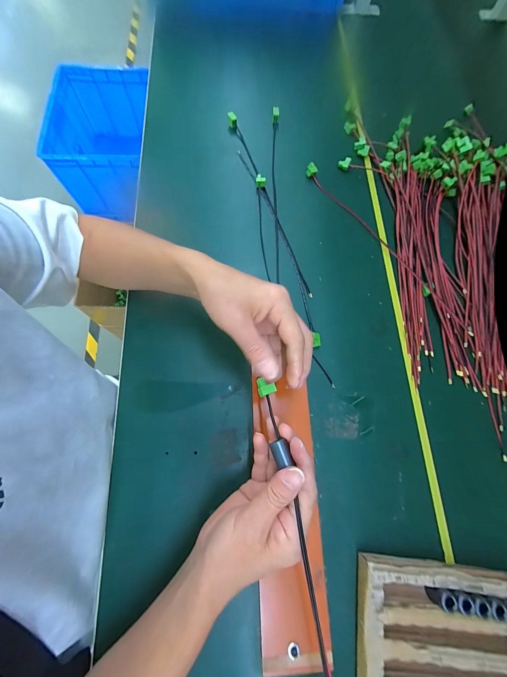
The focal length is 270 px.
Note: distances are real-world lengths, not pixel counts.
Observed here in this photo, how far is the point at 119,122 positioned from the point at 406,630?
1607 mm

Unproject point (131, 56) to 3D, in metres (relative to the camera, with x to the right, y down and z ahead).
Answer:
(-0.773, -1.791, 1.722)

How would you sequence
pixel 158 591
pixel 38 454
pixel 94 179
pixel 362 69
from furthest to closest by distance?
pixel 94 179
pixel 362 69
pixel 158 591
pixel 38 454

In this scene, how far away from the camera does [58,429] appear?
0.781ft

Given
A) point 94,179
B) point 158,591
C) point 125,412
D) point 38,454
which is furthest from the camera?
point 94,179

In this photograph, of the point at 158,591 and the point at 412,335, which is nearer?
the point at 158,591

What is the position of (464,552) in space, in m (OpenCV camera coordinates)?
(0.249, 0.252, 0.320)

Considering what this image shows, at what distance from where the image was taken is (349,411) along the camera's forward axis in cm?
35.8

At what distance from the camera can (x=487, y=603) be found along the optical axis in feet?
0.92

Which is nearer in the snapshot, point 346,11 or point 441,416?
point 441,416

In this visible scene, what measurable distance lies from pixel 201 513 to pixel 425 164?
24.53 inches

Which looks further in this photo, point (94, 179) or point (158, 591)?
point (94, 179)

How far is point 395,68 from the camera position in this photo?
0.66 meters

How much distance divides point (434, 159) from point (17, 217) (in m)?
0.61

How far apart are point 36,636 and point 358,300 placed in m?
0.48

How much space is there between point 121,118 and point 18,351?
1.30 m

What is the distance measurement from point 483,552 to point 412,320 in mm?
292

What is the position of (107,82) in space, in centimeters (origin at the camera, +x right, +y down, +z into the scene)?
(-53.2, -92.9, 98.5)

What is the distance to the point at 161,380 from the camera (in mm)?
356

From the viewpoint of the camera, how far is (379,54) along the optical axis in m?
0.65

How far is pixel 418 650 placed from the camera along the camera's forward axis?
0.27 metres

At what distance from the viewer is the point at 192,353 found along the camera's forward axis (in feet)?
1.21

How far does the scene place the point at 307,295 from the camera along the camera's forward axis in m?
0.40
